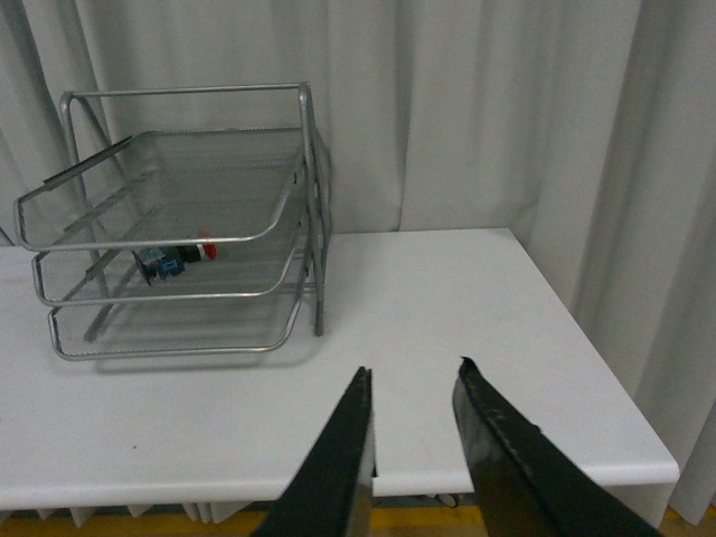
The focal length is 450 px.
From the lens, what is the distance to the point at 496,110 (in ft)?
2.146

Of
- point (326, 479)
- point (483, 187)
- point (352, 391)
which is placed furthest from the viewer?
point (483, 187)

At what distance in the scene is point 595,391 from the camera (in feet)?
1.463

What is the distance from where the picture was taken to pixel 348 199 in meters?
0.711

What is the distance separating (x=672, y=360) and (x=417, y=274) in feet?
1.525

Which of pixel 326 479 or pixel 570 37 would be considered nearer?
pixel 326 479

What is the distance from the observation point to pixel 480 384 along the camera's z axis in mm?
91

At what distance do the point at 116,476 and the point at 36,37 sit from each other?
569mm

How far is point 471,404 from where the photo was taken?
8.7 centimetres

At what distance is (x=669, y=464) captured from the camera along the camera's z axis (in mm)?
370

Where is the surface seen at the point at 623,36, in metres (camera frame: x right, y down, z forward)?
(0.338, -0.303, 0.562)

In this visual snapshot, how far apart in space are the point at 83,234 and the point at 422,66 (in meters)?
0.488

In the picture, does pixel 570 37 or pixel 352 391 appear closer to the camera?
pixel 352 391

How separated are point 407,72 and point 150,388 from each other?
52.8 cm

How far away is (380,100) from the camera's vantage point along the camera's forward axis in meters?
0.645

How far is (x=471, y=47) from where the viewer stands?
2.027ft

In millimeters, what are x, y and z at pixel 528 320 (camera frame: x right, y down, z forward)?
(209, 57, 547)

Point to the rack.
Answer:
(180, 224)
